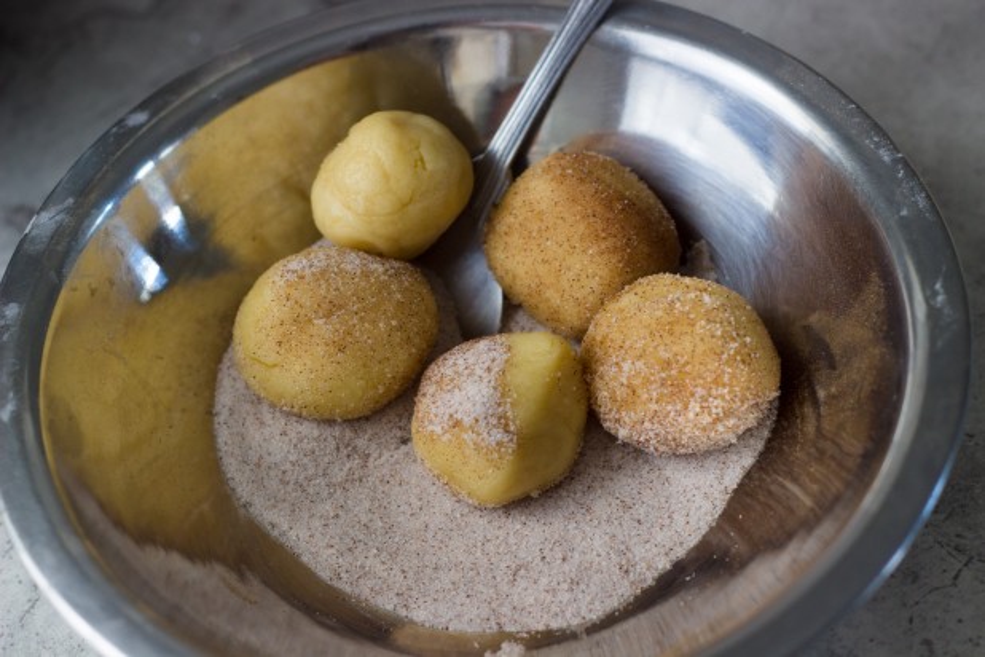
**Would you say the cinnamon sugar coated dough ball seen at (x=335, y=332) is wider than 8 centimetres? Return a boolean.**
false

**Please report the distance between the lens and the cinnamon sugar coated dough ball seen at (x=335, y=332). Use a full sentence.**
As far as I can tell, the cinnamon sugar coated dough ball seen at (x=335, y=332) is 30.1 centimetres from the camera.

